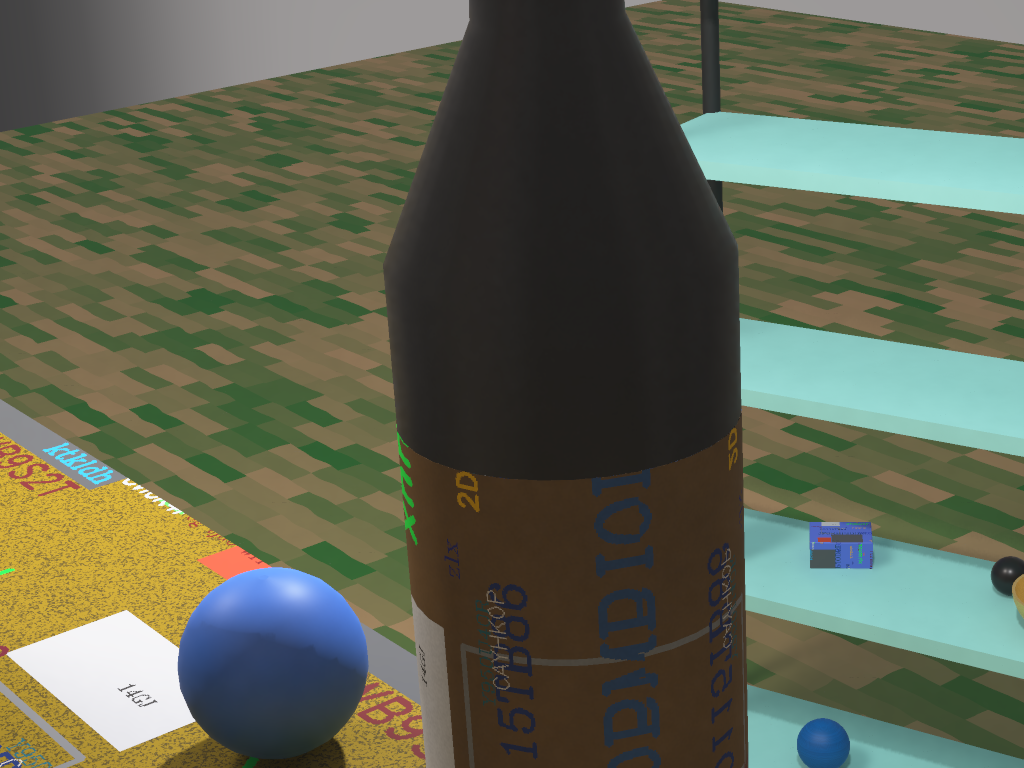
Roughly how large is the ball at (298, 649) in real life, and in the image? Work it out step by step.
Actual span ≈ 5.5 cm
Edge pixels: (188, 705), (358, 620)
Span in the image = √((358 − 188)² + (705 − 620)²) = 190 px
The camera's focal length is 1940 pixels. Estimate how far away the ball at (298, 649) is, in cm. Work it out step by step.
Depth = focal length × actual span ÷ span in the image = 1940 × 5.5 ÷ 190 = 56.2 cm
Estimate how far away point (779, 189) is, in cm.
434.9
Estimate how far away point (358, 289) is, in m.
3.841
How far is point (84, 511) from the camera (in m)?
0.766
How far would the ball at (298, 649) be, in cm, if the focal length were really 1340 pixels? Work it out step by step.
Depth = focal length × actual span ÷ span in the image = 1340 × 5.5 ÷ 190 = 38.8 cm
